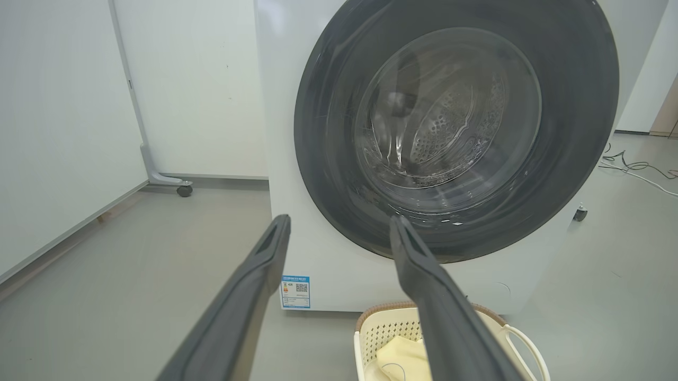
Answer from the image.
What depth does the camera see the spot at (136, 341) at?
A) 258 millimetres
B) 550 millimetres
B) 550 millimetres
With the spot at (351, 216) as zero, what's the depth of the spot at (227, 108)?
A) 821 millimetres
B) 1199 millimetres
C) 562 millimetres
C) 562 millimetres
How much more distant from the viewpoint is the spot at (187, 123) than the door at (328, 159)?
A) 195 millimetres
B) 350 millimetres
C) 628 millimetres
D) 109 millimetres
C) 628 millimetres
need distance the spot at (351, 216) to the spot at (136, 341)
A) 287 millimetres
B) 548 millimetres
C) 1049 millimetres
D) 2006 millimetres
B) 548 millimetres
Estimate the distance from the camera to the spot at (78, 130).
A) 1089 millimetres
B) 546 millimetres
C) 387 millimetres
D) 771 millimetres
D) 771 millimetres
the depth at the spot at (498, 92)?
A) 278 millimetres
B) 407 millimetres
B) 407 millimetres
